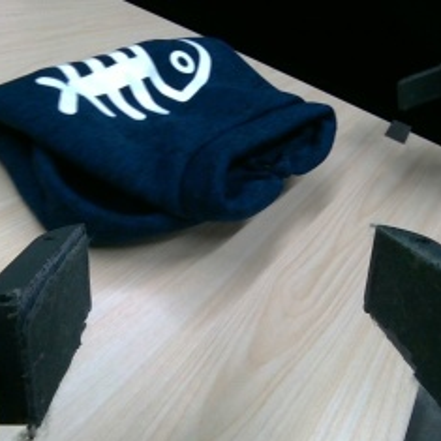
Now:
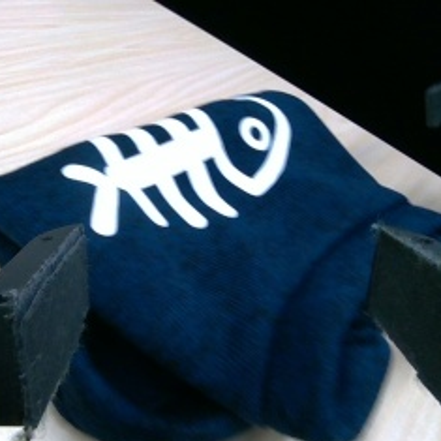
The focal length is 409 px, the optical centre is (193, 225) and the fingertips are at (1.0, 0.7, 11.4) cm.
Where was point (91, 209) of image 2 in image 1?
[58, 101]
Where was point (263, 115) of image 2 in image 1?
[188, 49]
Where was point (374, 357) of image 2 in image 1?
[267, 183]
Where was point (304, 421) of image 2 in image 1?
[205, 204]
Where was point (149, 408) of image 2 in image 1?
[103, 206]
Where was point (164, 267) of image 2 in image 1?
[112, 133]
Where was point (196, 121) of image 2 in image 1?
[134, 52]
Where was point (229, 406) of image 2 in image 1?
[159, 203]
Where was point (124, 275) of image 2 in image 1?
[83, 132]
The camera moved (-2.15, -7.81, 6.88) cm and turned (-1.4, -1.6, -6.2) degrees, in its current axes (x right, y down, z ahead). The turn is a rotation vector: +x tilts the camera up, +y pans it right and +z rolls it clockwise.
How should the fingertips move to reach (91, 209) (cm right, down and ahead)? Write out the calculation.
Same point in image 1: (58, 101)
Lens distortion: small
With the camera's turn undone = (58, 101) rotated by (1.4, 1.6, 6.2) degrees = (84, 78)
Parallax in y = 78 - 209 = -131 px
Pixels from centre = 78 - 225 = -147 px
Depth = (focal length · move down - pixels from centre · move ahead) / parallax = (409 · (-7.81) - (-147) · 6.88) / (-131) = (-3194.29 - (-1011.36)) / (-131) = -2182.93 / (-131) = 16.7 cm
Right of the camera = (x - centre x) · depth / focal length = (91 - 193) · 16.7 / 409 = -4.2 cm
Down from the camera = (y - centre y) · depth / focal length = (209 - 225) · 16.7 / 409 = -0.7 cm
Offset = (right, down, depth) - fingertips = (-4.2, -0.7, 16.7) - (1.0, 0.7, 11.4) = (-5.2, -1.4, 5.3) cm
Would the fingertips close on that exact spot? no
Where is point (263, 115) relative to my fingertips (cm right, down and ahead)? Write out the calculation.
Same point in image 1: (188, 49)
Lens distortion: small
With the camera's turn undone = (188, 49) rotated by (1.4, 1.6, 6.2) degrees = (219, 38)
Parallax in y = 38 - 115 = -77 px
Pixels from centre = 38 - 225 = -187 px
Depth = (focal length · move down - pixels from centre · move ahead) / parallax = (409 · (-7.81) - (-187) · 6.88) / (-77) = (-3194.29 - (-1286.56)) / (-77) = -1907.73 / (-77) = 24.8 cm
Right of the camera = (x - centre x) · depth / focal length = (263 - 193) · 24.8 / 409 = 4.2 cm
Down from the camera = (y - centre y) · depth / focal length = (115 - 225) · 24.8 / 409 = -6.7 cm
Offset = (right, down, depth) - fingertips = (4.2, -6.7, 24.8) - (1.0, 0.7, 11.4) = (3.2, -7.4, 13.4) cm
Would the fingertips close on that exact spot? no
